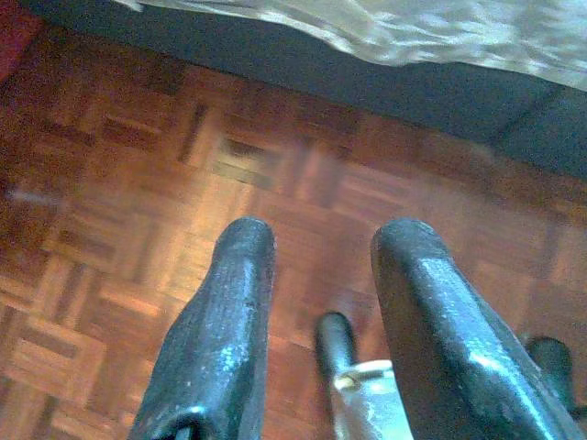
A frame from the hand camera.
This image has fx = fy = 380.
Measured from the camera, is the spot at (570, 394) farther than the spot at (535, 51)? Reply YES or NO.
Answer:
YES
Checking: how far is the spot at (355, 49) from my camera right now (mm)? A rough figure will do.
Answer:
The depth is 438 mm.
What depth does the camera see the spot at (274, 385) at (mm)? A rough figure will do.
Answer:
About 657 mm.
Give me the depth of the spot at (220, 170). Answer in mm. A rough figure will do.
Answer:
725 mm, roughly.
Compute the depth of the spot at (280, 168) in camera coordinates. Answer in mm. A rough figure will do.
Answer:
The camera is 716 mm from the spot at (280, 168).
Let me know the depth of the spot at (26, 291). Answer in mm. A rough figure will do.
Answer:
Depth: 721 mm.
